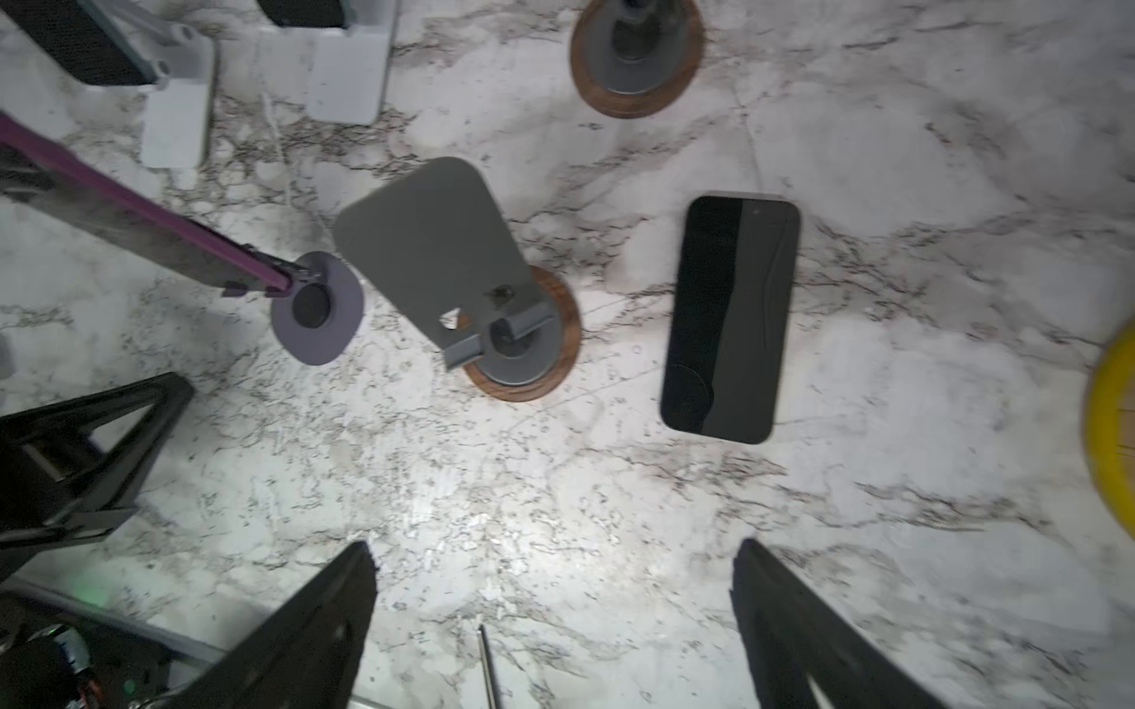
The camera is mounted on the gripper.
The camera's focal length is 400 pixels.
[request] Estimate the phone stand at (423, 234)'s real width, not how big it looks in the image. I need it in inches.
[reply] ~3 in
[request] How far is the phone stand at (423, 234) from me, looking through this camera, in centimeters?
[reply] ~17 cm
